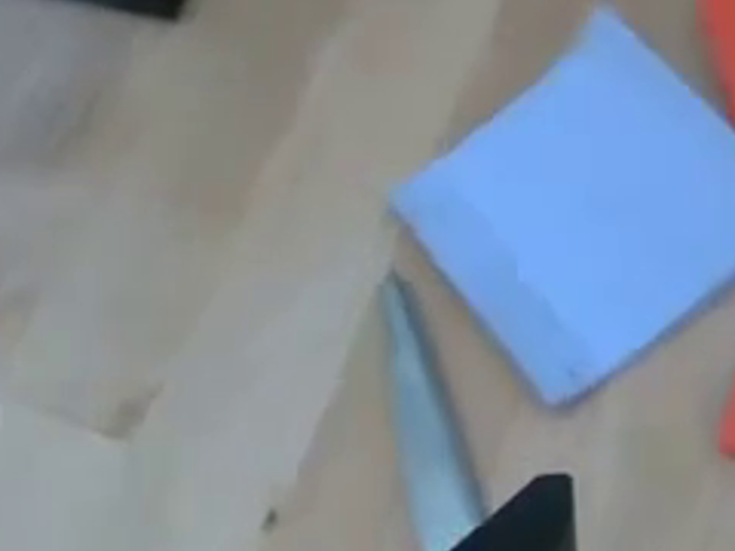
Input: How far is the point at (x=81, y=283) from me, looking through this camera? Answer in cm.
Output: 29.5 cm
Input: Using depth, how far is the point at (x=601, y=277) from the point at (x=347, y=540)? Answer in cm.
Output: 8.6 cm
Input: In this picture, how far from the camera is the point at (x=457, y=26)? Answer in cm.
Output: 28.5 cm
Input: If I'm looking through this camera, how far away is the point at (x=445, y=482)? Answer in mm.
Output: 228 mm
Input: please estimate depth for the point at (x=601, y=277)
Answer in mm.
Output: 233 mm
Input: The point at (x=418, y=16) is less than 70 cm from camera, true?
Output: yes
